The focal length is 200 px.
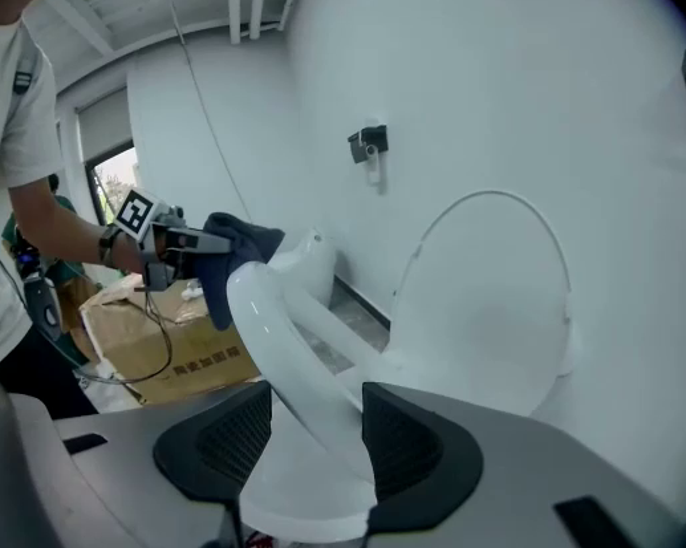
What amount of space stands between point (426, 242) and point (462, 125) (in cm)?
42.2

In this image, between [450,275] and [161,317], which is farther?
[161,317]

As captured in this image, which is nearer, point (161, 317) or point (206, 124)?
point (161, 317)

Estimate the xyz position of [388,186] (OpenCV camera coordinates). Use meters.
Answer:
(0.212, -0.402, 0.889)

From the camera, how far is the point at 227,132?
4.359 ft

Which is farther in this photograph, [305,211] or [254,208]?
[305,211]

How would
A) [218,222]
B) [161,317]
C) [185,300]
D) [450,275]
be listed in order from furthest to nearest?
[185,300] > [161,317] > [450,275] > [218,222]

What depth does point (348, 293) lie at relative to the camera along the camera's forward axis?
66.38 inches

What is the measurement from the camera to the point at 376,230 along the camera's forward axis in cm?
108.9

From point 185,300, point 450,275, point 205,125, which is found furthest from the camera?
point 205,125

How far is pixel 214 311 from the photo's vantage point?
298 millimetres

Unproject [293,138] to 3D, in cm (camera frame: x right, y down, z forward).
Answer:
(-40.0, -119.7, 155.2)

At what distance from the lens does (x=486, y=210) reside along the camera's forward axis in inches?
10.76

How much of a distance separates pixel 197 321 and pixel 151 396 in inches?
22.47

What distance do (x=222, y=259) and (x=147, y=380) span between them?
1.02m

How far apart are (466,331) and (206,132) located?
2079 mm

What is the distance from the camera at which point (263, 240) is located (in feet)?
0.98

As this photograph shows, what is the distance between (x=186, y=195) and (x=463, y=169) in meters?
1.89

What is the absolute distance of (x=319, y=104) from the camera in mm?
1187

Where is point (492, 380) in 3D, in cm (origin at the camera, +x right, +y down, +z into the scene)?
(24.5, 16.3, 26.2)

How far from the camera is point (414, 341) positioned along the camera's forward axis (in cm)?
43.7

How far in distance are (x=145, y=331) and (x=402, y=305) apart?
1.03 m

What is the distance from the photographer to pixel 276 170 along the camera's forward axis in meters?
1.58
